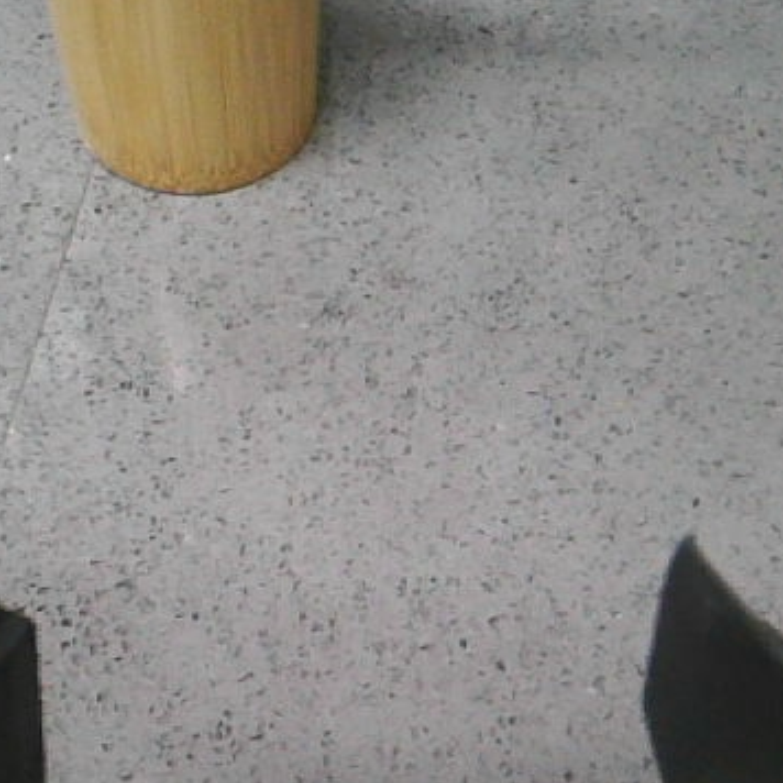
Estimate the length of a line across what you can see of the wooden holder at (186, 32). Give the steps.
Real size: about 7.5 cm
Edges: (56, 32), (317, 32)
Size in the image = 317 - 56 = 261 px
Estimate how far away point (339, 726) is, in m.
0.26
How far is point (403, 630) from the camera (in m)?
0.27
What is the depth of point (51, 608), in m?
0.27
